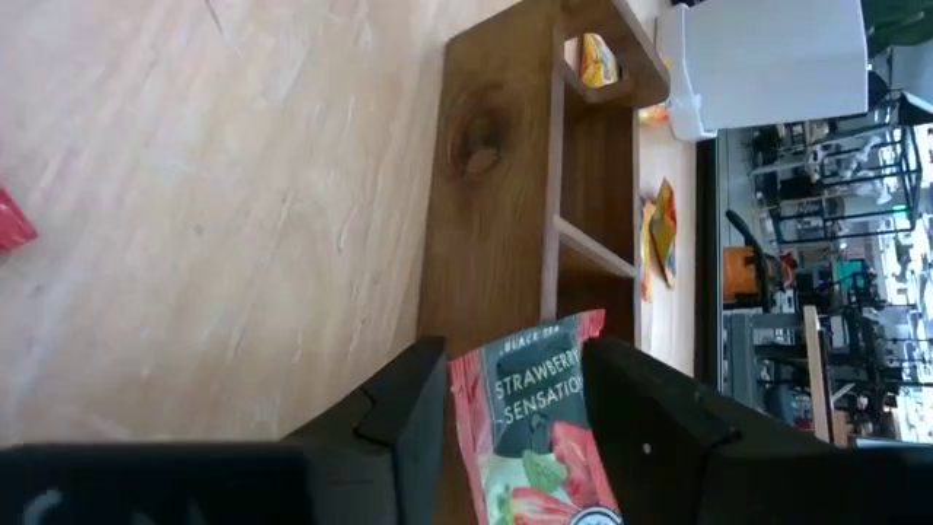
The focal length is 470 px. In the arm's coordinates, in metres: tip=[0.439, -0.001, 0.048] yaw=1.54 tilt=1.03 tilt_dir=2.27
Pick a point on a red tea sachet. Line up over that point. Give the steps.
Red tea sachet: pixel (528, 425)
Going straight down, the gripper lands at: (504, 345)
Error right in the image ~ 0.010 m
Error up in the image ~ -0.018 m
Image right, in the arm's axes = (cos(yaw), sin(yaw)) = (cos(1.54), sin(1.54)) = (0.031, 1.000)
Image up, in the arm's axes = (-sin(yaw), cos(yaw)) = (-1.000, 0.031)
Move = error right * image right + error up * image up = 0.010 * (0.031, 1.000) + (-0.018) * (-1.000, 0.031) = (0.018, 0.009) m
Goal = tip + move = (0.439, -0.001) + (0.018, 0.009) = (0.457, 0.008) m
Distance to move = sqrt(0.018**2 + 0.009**2) = 0.02012 m
Lined up before the move (within 0.02 m)? 0.02012 >= 0.02, so no
